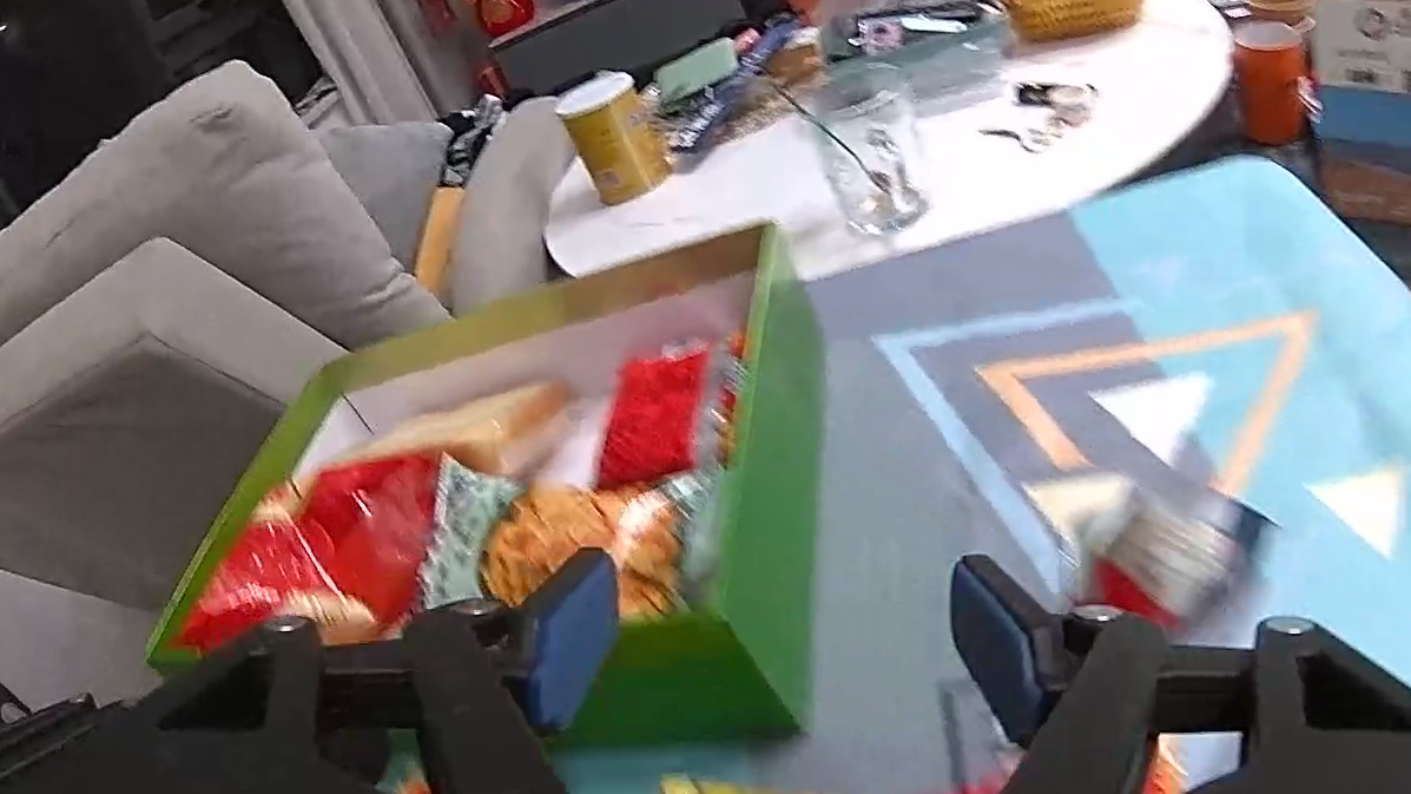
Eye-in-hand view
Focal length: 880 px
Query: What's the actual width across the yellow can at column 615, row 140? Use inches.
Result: Approx. 3.3 in.
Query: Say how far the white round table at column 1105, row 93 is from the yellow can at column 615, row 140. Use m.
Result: Approx. 0.472 m.
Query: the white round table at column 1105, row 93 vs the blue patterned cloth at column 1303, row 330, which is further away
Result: The white round table.
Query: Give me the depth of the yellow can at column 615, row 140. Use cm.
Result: Approx. 85.2 cm.
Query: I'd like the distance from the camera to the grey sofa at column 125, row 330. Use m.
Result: Approx. 0.404 m.
